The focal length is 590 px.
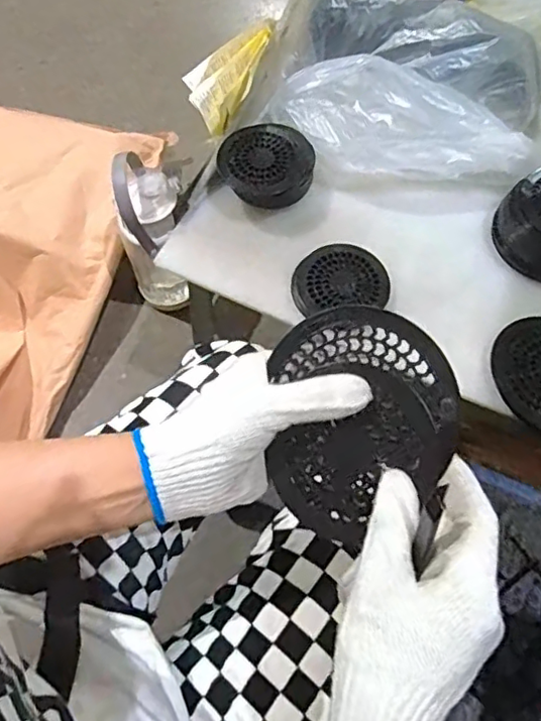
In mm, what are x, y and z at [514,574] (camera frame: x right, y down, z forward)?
(266, 224, 705)

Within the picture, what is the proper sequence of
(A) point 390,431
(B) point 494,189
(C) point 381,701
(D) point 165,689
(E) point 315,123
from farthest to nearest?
(B) point 494,189, (E) point 315,123, (D) point 165,689, (A) point 390,431, (C) point 381,701

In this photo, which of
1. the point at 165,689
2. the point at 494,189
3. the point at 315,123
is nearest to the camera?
the point at 165,689

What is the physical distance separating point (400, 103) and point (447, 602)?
0.541 meters

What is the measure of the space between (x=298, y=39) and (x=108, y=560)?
631mm

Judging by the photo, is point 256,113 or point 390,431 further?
point 256,113

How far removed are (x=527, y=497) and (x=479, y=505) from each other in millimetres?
427

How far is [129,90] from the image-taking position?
1.291m

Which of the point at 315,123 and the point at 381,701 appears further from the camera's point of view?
the point at 315,123

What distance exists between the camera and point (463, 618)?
1.037 ft

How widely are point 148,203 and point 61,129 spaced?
399 mm

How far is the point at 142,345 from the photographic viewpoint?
1059 millimetres

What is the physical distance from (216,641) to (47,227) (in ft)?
2.359

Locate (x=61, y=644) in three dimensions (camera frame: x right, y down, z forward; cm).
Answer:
(-13.3, 17.4, 42.3)

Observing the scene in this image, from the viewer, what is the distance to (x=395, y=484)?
352mm

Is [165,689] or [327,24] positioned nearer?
[165,689]

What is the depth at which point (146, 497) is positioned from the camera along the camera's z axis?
36.7 centimetres

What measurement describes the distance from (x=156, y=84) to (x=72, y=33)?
25.5 cm

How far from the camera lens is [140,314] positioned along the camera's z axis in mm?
1075

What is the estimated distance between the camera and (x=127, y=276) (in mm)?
1098

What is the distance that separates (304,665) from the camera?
1.577 feet

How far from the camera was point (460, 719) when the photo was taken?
676 mm

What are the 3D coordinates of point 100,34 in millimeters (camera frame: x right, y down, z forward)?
(-420, -799, 1338)
